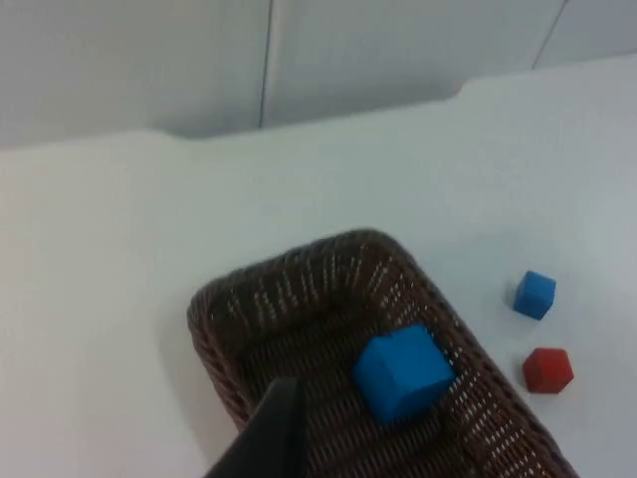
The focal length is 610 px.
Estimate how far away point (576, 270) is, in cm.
63.7
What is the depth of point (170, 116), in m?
0.67
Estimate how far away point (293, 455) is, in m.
0.13
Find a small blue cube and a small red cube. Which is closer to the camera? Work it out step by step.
Small blue cube: pixel (403, 373), depth ~ 45.2 cm
Small red cube: pixel (547, 368), depth ~ 52.0 cm
Compare the depths: 45.2 < 52.0
Answer: small blue cube
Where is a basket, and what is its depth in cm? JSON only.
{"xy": [297, 314], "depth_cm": 52.7}
